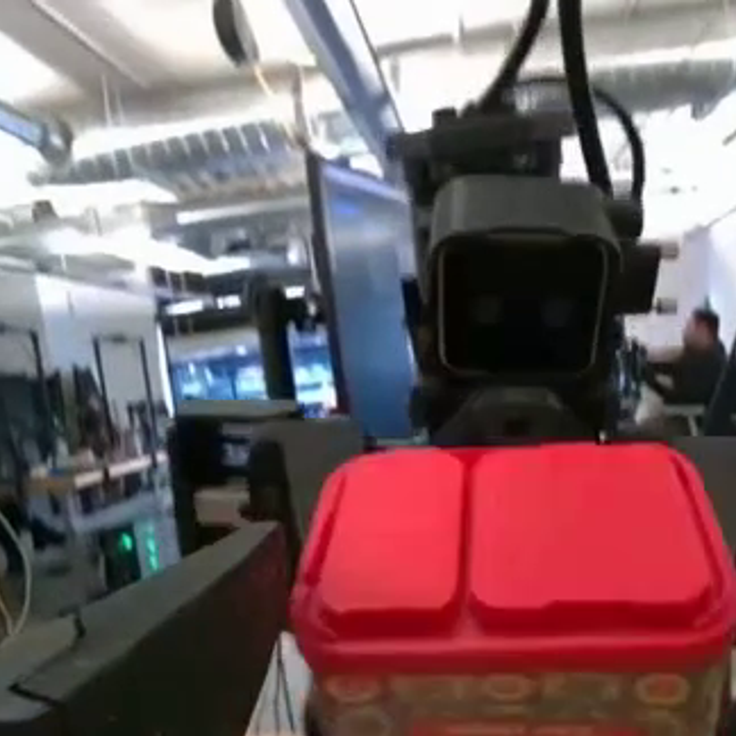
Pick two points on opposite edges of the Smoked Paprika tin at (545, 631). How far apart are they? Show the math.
Real size ≈ 6.0 cm
Edges: (296, 631), (734, 631)
Size in pixels = 734 - 296 = 438 px
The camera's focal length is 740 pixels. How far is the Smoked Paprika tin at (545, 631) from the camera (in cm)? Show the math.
Distance from the camera = focal length * real size / size in pixels = 740 * 6.0 / 438 = 10.1 cm
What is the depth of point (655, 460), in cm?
12.1
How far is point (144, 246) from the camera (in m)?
5.421
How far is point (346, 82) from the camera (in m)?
3.863
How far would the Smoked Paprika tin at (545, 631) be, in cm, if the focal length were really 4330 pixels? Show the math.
Distance from the camera = focal length * real size / size in pixels = 4330 * 6.0 / 438 = 59.3 cm
